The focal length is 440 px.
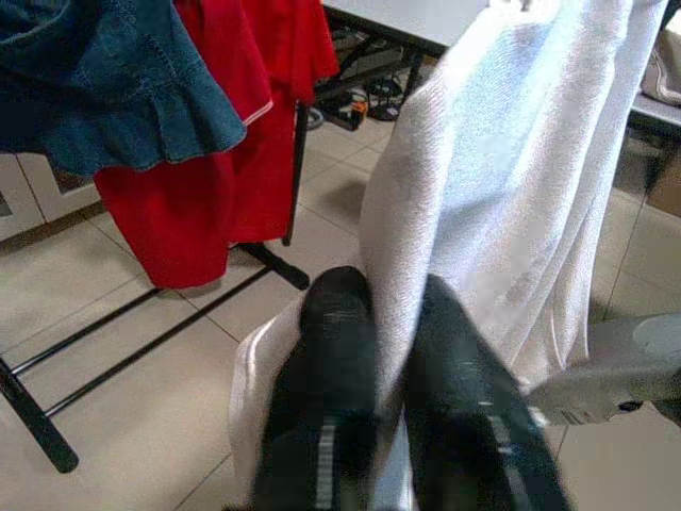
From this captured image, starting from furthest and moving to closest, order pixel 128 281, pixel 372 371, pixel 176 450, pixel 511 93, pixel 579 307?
1. pixel 128 281
2. pixel 176 450
3. pixel 579 307
4. pixel 511 93
5. pixel 372 371

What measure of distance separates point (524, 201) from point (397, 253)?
2.56 inches

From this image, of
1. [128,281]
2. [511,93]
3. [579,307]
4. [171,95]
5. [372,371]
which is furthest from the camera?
[128,281]

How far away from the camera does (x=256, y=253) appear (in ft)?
4.198

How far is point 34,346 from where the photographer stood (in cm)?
101.1

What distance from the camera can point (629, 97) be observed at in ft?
0.418

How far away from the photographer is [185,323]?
109.6 cm

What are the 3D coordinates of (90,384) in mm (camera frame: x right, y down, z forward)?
(-554, 282, 955)

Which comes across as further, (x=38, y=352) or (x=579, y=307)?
(x=38, y=352)

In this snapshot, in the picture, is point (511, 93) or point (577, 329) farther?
point (577, 329)

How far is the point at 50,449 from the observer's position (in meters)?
0.840

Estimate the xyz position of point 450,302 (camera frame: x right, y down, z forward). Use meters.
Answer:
(0.018, 0.008, 0.073)

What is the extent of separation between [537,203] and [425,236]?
6.5cm

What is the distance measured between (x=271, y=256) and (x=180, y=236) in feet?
1.178

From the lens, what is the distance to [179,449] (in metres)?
0.887

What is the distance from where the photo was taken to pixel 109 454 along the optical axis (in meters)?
0.867

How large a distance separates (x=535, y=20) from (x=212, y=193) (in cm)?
85.2

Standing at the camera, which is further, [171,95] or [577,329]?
[171,95]

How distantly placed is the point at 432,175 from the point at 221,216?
0.903 meters

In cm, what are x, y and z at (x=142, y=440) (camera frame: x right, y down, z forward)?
(-41.2, 37.7, 89.2)

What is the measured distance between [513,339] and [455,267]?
1.94 inches

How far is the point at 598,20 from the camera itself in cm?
10.3

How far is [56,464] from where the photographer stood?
835 millimetres
